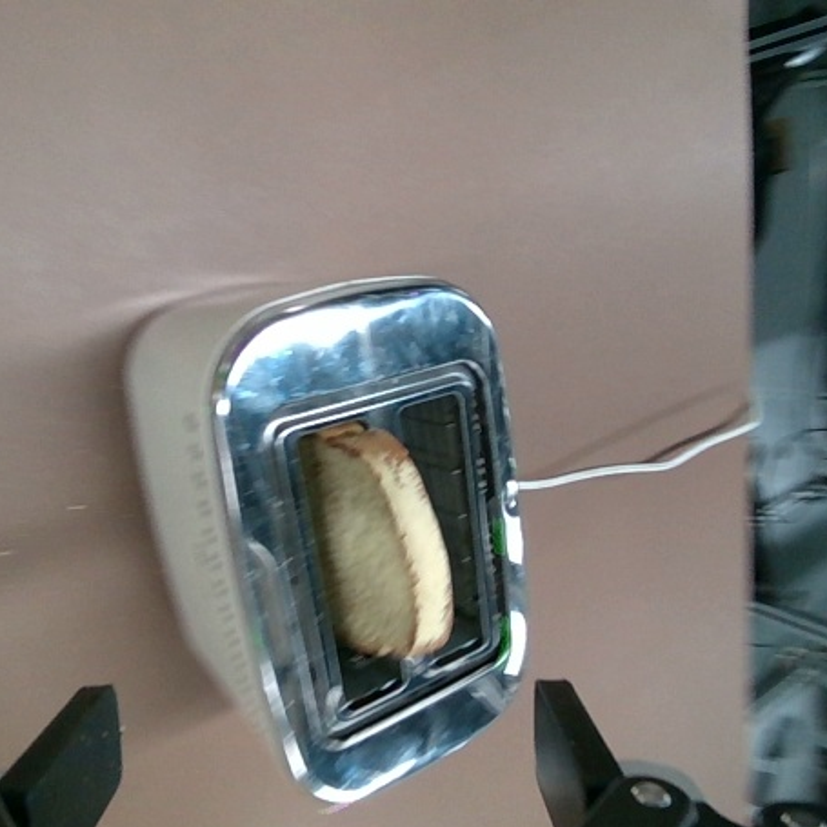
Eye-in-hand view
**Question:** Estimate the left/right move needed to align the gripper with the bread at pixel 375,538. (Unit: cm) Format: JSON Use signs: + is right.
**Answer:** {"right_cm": 1.2}

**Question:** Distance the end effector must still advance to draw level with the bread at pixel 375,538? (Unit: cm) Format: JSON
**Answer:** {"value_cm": 13.0}

